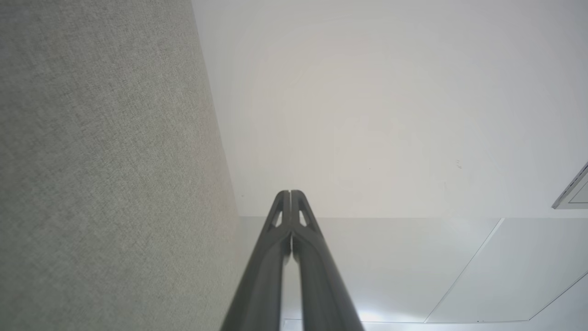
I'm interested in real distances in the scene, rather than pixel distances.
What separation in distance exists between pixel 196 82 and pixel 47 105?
0.635ft

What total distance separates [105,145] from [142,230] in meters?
0.08

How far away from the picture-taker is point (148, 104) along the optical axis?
0.19 meters

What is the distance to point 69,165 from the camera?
12.3 cm

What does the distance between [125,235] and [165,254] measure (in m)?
0.06

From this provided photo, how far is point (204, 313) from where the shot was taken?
1.004ft

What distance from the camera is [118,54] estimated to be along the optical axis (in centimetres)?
15.8

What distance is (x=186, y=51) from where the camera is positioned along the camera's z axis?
26.5 cm

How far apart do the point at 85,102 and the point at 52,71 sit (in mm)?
23

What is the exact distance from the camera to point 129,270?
0.17m

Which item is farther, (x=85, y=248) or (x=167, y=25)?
(x=167, y=25)

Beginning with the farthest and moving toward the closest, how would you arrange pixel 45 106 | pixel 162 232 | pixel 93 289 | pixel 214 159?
pixel 214 159, pixel 162 232, pixel 93 289, pixel 45 106

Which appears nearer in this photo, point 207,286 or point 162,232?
point 162,232

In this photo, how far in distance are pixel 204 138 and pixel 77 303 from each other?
0.21 m

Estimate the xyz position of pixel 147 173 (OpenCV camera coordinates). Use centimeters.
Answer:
(-12.3, 1.3, 18.8)

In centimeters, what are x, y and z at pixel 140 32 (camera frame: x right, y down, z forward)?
(-12.6, -10.4, 18.1)

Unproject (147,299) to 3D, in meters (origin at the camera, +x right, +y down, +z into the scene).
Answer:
(-0.126, 0.123, 0.188)

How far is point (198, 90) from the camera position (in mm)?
295

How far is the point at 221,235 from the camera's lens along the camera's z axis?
369 mm

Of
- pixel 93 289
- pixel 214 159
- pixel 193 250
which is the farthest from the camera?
pixel 214 159

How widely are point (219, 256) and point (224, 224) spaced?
0.05 metres

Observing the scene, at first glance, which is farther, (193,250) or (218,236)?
(218,236)

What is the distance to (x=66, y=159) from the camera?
0.12m
